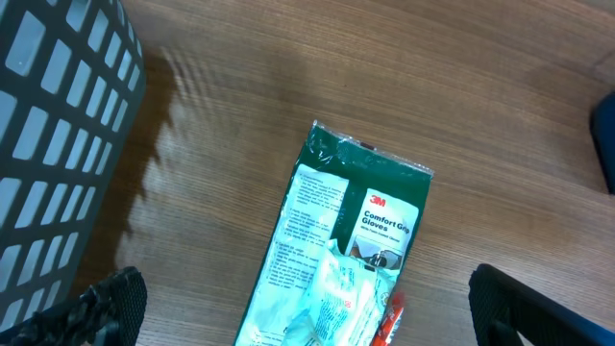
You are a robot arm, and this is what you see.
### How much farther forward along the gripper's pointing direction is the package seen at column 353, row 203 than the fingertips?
18.6 cm

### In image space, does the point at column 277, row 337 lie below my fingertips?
Yes

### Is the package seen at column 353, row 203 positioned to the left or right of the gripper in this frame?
Right

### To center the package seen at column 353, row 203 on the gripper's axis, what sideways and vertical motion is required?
Right: 4.3 cm, down: 8.5 cm

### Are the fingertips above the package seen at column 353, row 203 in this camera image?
No

